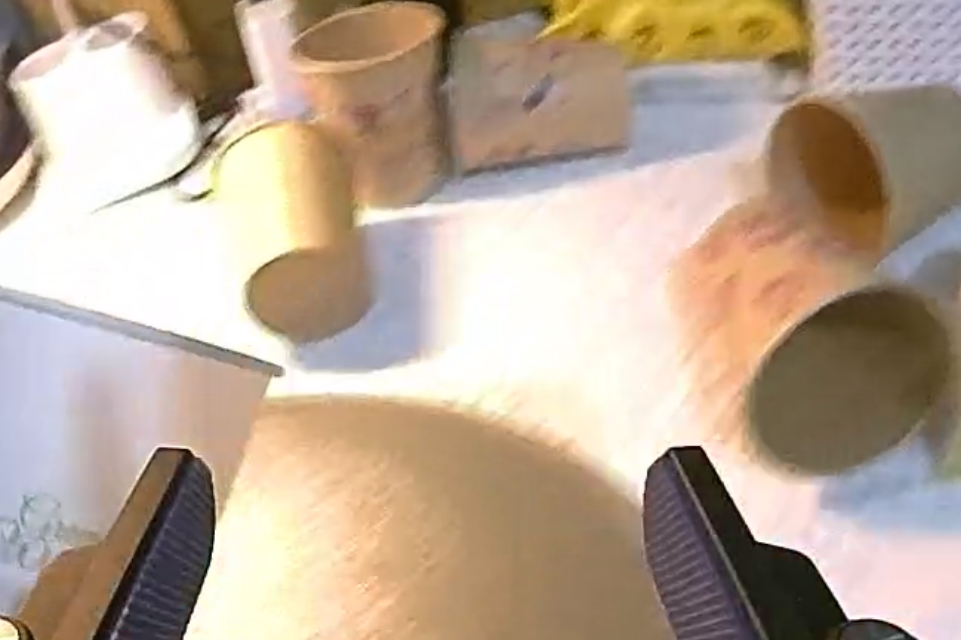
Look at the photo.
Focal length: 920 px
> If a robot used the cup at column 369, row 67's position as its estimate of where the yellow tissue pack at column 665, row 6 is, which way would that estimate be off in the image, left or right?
left
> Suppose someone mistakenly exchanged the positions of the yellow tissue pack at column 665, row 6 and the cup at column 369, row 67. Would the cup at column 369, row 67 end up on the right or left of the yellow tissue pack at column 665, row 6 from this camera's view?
right
